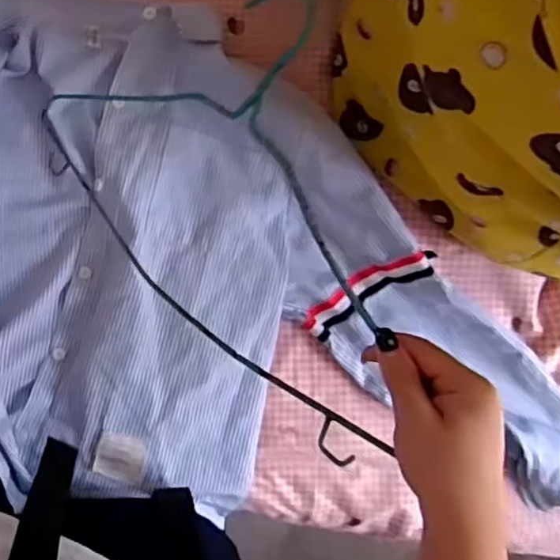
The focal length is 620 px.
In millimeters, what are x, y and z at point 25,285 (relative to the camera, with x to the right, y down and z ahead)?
(-262, 5, 603)

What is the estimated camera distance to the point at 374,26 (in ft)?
1.877

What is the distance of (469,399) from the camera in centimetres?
38.8

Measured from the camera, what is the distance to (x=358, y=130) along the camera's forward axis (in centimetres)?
67.3

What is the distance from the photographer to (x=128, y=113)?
0.587 m

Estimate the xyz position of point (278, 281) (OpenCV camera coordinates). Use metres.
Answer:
(-0.011, -0.003, 0.664)

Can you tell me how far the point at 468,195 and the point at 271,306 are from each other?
8.25 inches

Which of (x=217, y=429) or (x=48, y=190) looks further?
(x=217, y=429)

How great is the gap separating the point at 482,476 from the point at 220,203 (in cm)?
34.8

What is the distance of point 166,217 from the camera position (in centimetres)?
61.3

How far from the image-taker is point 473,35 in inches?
17.02

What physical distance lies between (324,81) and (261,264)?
0.672ft

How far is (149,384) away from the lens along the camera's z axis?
2.058 ft

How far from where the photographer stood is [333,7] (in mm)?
637

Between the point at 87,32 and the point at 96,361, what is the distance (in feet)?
1.075

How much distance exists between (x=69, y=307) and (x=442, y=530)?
0.387 m

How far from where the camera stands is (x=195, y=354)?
0.639 metres

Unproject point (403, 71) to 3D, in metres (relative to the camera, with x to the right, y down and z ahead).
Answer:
(0.102, -0.189, 0.573)

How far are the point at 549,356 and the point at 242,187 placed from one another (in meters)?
0.383
